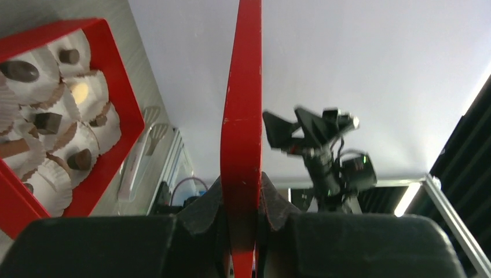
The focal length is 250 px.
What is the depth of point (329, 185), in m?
0.49
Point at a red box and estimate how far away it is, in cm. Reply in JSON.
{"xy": [21, 208], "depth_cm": 24.8}
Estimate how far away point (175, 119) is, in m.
0.83
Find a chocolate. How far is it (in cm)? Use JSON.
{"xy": [19, 70], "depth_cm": 27.9}
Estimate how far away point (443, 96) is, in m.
0.74
